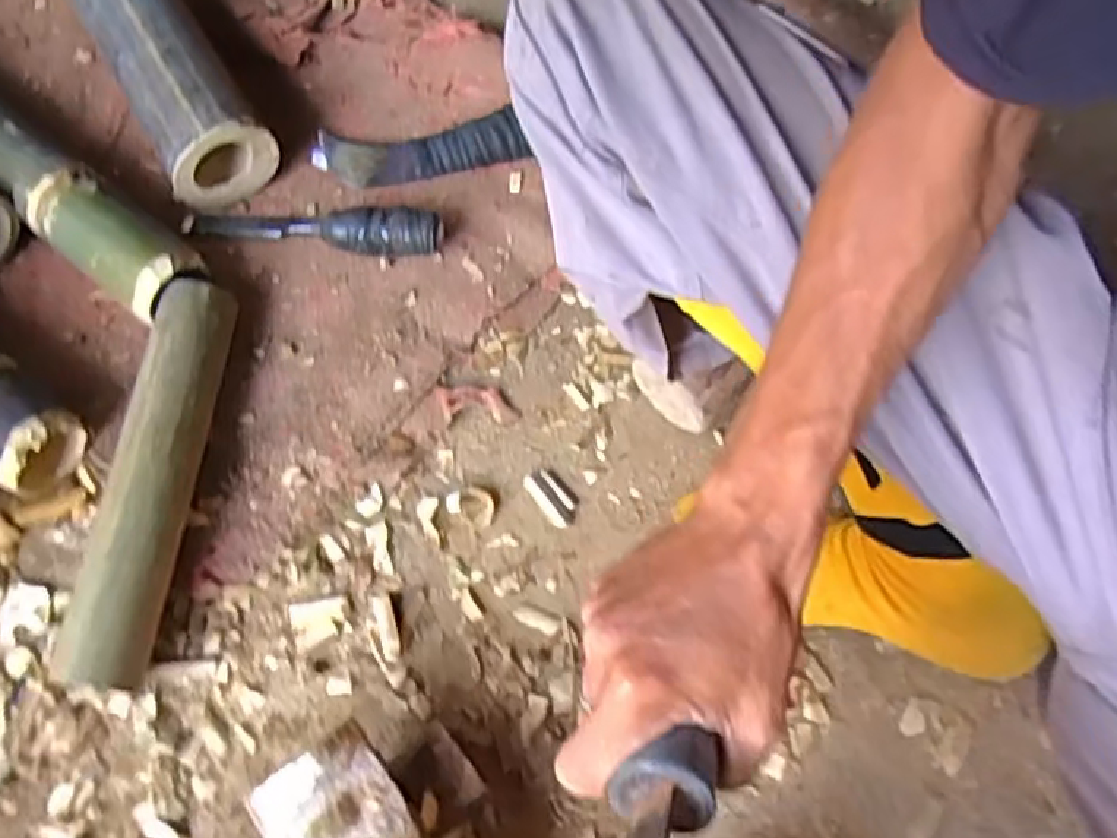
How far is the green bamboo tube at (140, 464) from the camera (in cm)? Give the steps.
Opposite edges: (212, 282), (90, 686)
Actual span ≈ 26.9 cm
Span in the image = √((212 − 90)² + (686 − 282)²) = 422 px
Focal length ≈ 900 px
Depth = focal length × actual span ÷ span in the image = 900 × 26.9 ÷ 422 = 57.4 cm
